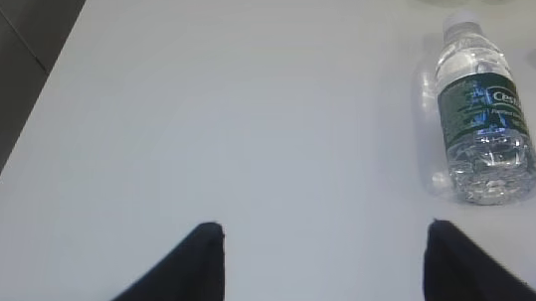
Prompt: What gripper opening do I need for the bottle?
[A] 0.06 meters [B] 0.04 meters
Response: A

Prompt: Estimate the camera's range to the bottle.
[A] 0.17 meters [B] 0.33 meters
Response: B

